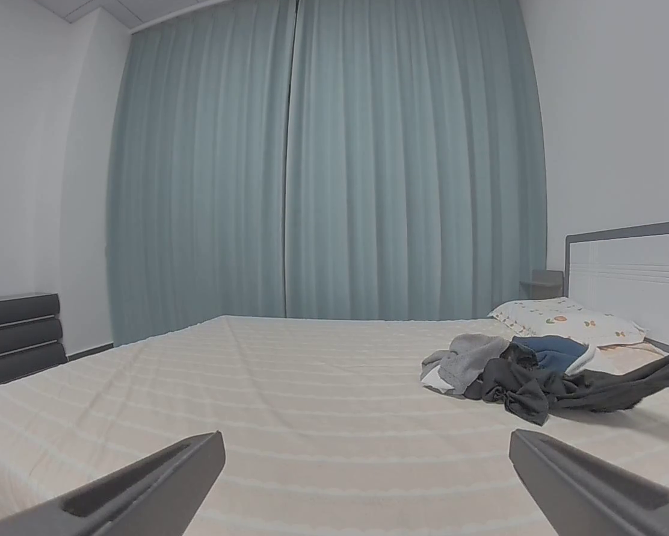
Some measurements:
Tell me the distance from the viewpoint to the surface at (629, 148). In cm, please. 90.4 centimetres
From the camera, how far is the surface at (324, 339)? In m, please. 1.225 metres
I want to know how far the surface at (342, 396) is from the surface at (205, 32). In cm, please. 291.1 centimetres
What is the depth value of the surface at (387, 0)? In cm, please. 187.7 centimetres
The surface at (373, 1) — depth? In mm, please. 1898 millimetres
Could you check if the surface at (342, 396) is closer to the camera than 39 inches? yes
